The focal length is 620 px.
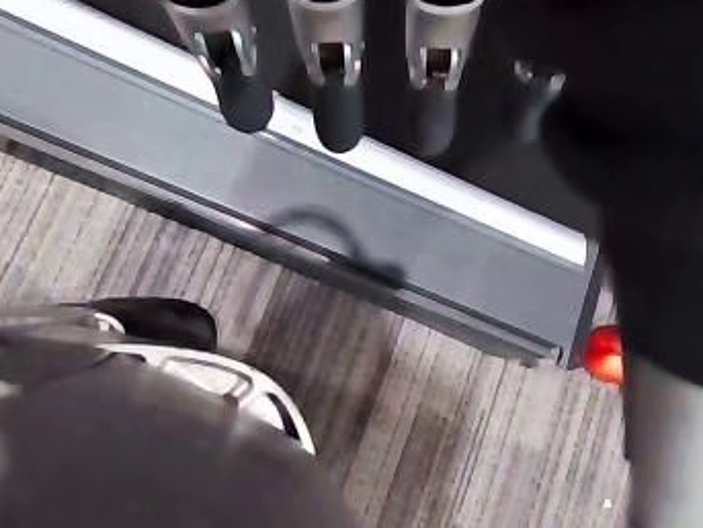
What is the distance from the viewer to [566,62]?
6.3 centimetres

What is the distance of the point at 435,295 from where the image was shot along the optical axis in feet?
1.617

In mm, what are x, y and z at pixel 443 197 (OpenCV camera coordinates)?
(76, -54, 503)

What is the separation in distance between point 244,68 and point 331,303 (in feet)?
1.493

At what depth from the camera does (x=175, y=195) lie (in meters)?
0.491

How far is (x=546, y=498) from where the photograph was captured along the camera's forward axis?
1.934ft

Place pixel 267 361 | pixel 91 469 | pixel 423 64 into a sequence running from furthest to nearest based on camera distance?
pixel 267 361
pixel 423 64
pixel 91 469

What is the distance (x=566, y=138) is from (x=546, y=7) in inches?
0.57

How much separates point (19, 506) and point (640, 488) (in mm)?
102

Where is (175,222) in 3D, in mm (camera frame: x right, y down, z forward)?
(-162, -38, 596)

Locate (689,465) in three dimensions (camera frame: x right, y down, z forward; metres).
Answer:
(0.044, 0.026, 0.076)

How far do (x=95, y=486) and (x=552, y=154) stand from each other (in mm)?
104

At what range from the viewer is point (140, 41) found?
503mm

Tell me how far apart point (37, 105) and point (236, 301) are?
0.729ft

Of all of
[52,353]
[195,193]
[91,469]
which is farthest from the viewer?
[195,193]

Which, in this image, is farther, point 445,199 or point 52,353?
point 445,199

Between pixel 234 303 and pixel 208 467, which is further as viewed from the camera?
pixel 234 303

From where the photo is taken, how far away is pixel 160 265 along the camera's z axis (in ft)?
1.926

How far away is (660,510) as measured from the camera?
8.3 centimetres

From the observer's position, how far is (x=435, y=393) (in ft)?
1.954

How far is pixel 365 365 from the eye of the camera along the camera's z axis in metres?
0.593

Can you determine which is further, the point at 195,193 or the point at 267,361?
the point at 267,361
